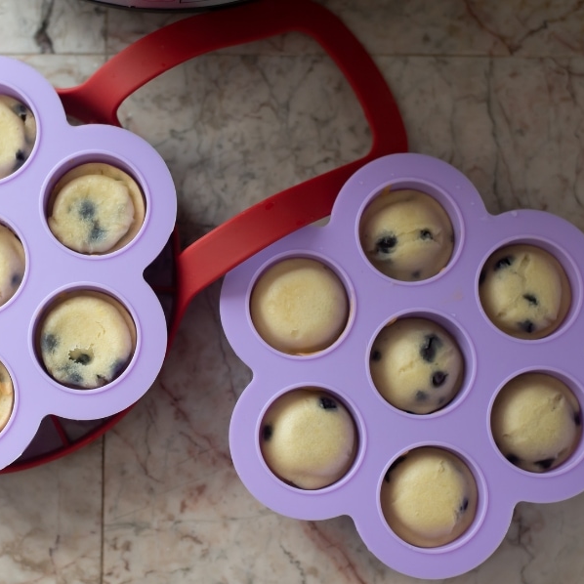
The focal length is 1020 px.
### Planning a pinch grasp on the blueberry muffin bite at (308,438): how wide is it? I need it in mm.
47 mm.

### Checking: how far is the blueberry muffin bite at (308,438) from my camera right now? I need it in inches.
19.7 in.

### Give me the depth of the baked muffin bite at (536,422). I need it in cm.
50.3 cm.

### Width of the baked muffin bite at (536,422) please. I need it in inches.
1.9 in.

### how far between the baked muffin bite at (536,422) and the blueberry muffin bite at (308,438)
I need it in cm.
11.3 cm.

